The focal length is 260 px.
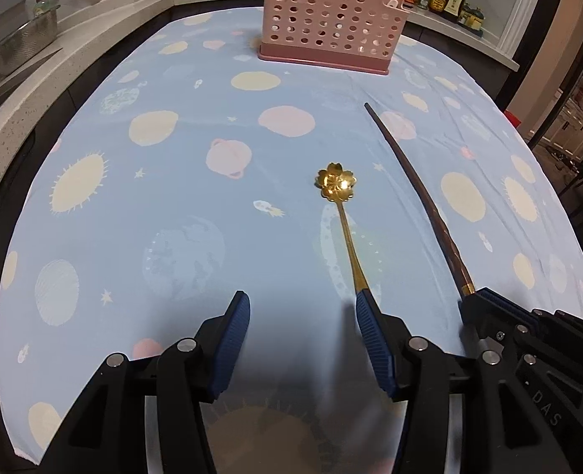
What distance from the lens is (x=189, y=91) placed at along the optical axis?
221 mm

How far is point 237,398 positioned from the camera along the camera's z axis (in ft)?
0.348

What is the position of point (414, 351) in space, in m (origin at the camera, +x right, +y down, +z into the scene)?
(0.039, 0.037, 0.070)

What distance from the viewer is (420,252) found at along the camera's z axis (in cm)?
15.6

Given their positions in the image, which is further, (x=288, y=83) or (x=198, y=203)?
(x=288, y=83)

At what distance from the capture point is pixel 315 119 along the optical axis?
0.689ft

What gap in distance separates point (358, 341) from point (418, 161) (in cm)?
16.2

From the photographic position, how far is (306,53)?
10.44 inches

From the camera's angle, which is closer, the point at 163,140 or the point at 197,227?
the point at 197,227

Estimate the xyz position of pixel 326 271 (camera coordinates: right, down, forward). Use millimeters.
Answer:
(20, 20, 144)

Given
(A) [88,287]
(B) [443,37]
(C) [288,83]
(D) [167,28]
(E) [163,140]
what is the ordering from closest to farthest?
1. (A) [88,287]
2. (E) [163,140]
3. (C) [288,83]
4. (D) [167,28]
5. (B) [443,37]

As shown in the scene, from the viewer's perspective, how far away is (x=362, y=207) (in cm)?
16.9

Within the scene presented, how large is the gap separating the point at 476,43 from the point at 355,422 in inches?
43.43

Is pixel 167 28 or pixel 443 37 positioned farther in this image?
pixel 443 37

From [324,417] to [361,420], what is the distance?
0.77 inches

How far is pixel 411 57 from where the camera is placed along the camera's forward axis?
35.7 cm

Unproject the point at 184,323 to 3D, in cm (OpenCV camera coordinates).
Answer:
(-5.6, 4.6, 12.1)

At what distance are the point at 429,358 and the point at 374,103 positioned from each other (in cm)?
25.4

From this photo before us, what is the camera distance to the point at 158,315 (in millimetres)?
122

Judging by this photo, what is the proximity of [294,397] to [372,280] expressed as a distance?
7.9 cm

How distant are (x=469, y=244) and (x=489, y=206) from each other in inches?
2.48

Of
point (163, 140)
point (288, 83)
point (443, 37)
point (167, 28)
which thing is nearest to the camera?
point (163, 140)

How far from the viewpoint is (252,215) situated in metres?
0.157
